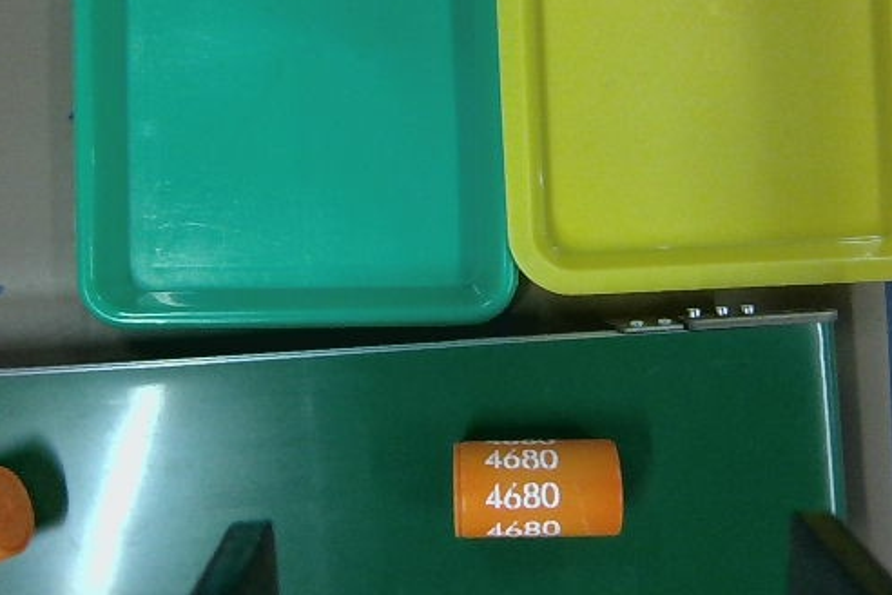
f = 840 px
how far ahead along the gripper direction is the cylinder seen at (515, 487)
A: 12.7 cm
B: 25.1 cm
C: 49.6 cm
B: 25.1 cm
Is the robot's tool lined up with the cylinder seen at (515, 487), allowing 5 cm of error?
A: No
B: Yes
A: No
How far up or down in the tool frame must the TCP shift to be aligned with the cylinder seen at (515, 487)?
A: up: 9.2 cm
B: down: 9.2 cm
B: down: 9.2 cm
